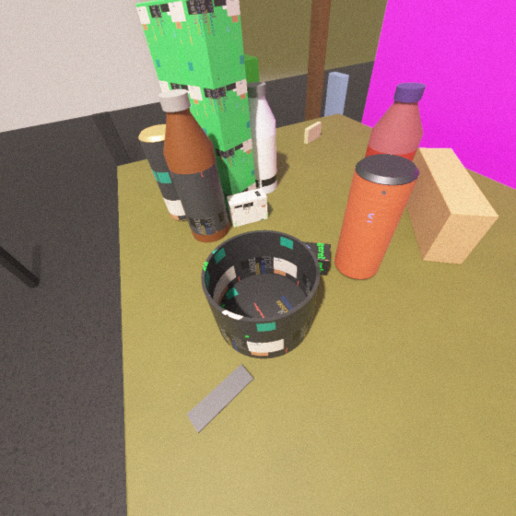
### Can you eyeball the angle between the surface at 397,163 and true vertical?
90°

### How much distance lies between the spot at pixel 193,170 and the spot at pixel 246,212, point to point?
11.0 cm

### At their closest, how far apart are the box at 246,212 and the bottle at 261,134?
5.0 cm

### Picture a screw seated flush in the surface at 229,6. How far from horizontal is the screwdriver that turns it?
0°

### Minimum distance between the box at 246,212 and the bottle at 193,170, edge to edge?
0.6 cm

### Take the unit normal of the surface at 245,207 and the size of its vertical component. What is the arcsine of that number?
0°

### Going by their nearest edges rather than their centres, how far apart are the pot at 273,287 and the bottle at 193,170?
8.7 cm

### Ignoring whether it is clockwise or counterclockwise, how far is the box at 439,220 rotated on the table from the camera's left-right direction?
77°

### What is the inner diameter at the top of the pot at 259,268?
10.2 cm

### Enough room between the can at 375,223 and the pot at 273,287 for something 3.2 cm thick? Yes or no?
yes

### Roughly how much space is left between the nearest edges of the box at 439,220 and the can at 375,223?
5.8 cm

